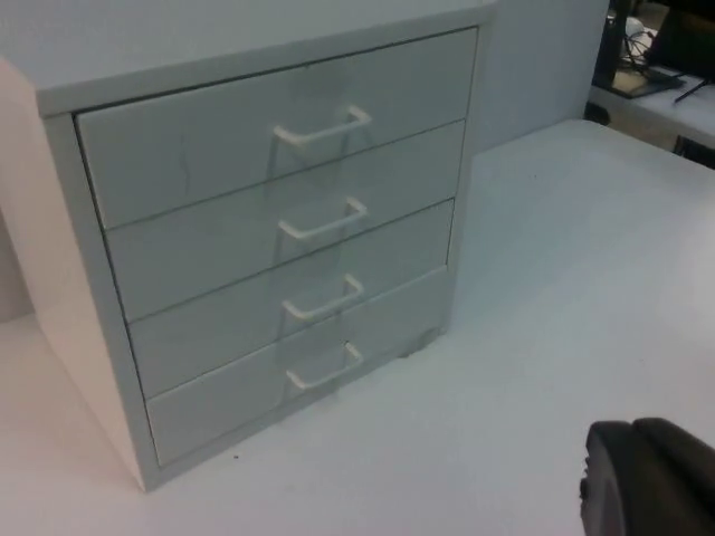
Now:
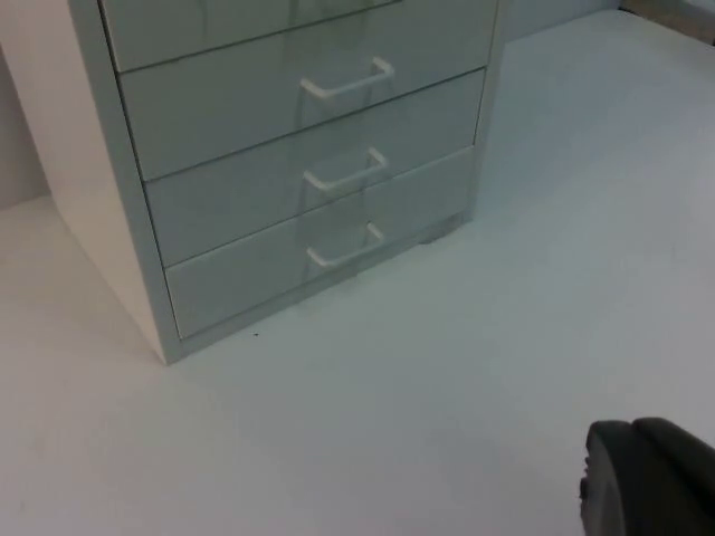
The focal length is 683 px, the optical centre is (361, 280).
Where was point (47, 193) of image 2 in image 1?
[31, 312]
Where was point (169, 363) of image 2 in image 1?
[148, 490]
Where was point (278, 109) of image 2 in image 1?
[258, 249]
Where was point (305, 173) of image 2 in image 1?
[284, 302]
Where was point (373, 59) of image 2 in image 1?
[347, 199]
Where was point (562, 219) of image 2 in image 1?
[535, 331]
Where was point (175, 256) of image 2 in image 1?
[157, 387]
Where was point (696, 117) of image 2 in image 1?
[661, 226]
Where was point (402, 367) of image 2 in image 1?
[380, 490]
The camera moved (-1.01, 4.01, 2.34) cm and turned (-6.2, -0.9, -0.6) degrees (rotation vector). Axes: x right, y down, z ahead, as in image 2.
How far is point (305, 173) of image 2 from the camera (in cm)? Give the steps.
In image 1: (284, 302)
Lens distortion: small
With the camera's turn undone = (284, 302) rotated by (6.2, 0.9, 0.6) degrees = (295, 227)
Disparity in y = 227 − 173 = 54 px
Pixels from centre = 227 − 280 = -53 px
Depth = (focal length × move down − pixels from centre × move ahead) / disparity = (683 × 4.01 − (-53) × 2.34) / 54 = (2738.83 − (-124.02)) / 54 = 2862.85 / 54 = 53.0 cm
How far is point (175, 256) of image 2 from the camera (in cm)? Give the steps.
In image 1: (157, 387)
Lens distortion: small
With the camera's turn undone = (157, 387) rotated by (6.2, 0.9, 0.6) degrees = (170, 310)
Disparity in y = 310 − 256 = 54 px
Pixels from centre = 310 − 280 = 30 px
Depth = (focal length × move down − pixels from centre × move ahead) / disparity = (683 × 4.01 − 30 × 2.34) / 54 = (2738.83 − 70.2) / 54 = 2668.63 / 54 = 49.4 cm
